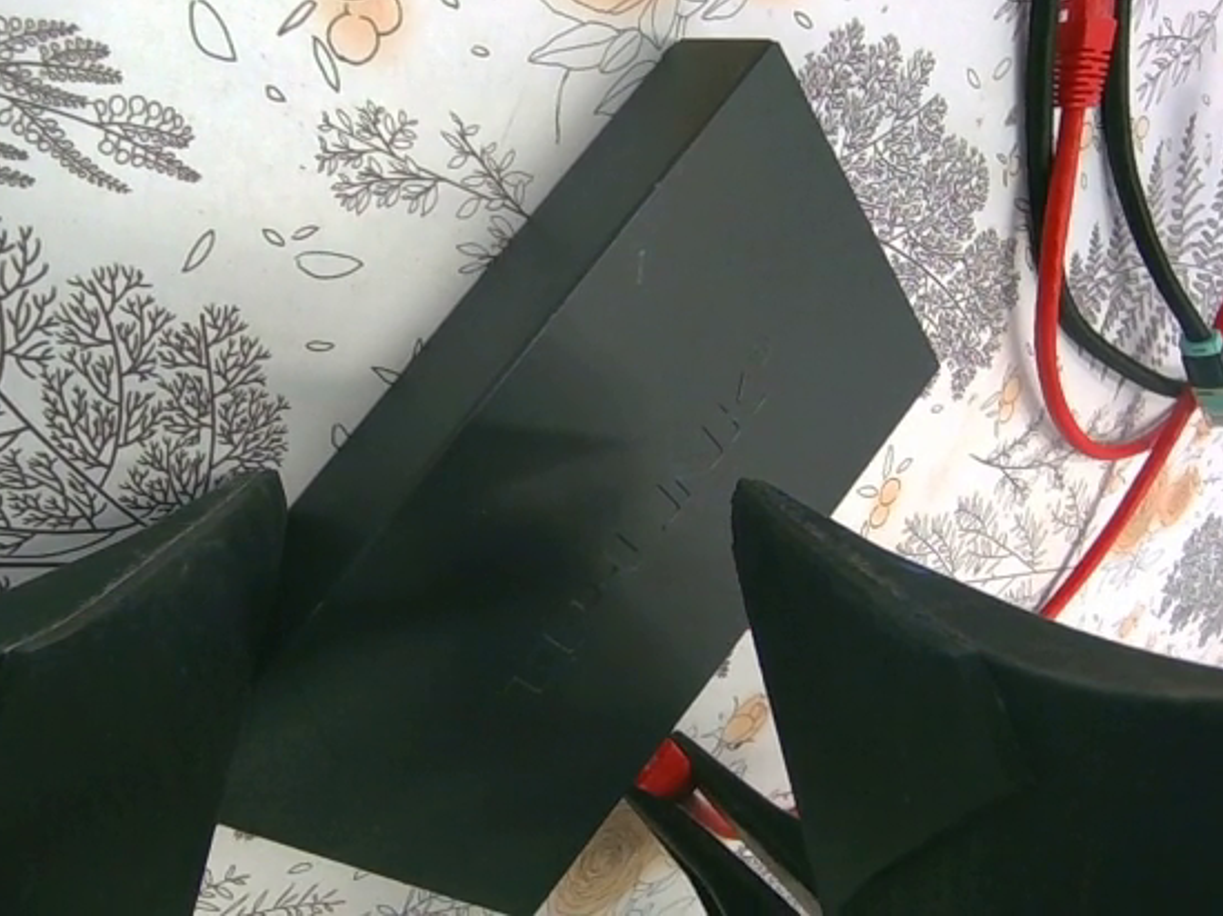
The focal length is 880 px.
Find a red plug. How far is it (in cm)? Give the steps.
Pixel: (1088, 10)
Opposite edges: (1060, 13), (1115, 21)
Apparent size = √((1115 - 1060)² + (21 - 13)²) = 56 px
True size ≈ 1.3 cm
Distance = focal length · true size / apparent size = 880 · 1.3 / 56 = 20.4 cm
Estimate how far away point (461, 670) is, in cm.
15.6
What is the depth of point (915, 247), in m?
0.228
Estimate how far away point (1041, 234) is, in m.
0.245
